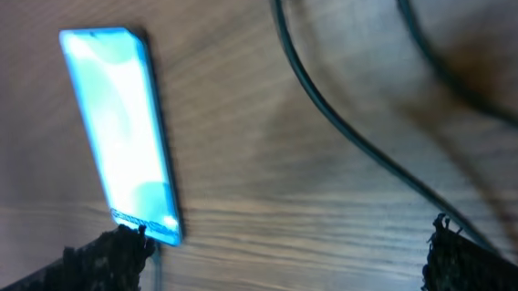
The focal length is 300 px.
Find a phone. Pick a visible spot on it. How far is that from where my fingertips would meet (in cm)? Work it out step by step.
Where the fingertips would meet: pixel (288, 243), depth ≈ 9.5 cm
Phone: pixel (104, 50), depth ≈ 18.4 cm
Forward = object depth − fingertip depth = 18.4 − 9.5 = 8.9 cm
Right of the fingertips ≈ -11.6 cm
Down from the fingertips ≈ -8.7 cm
Distance = √(forward² + right² + down²) = √(8.9² + (-11.6)² + (-8.7)²) = 17.0 cm
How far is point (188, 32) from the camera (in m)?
0.165
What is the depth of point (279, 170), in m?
0.172
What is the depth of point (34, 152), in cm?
28.1
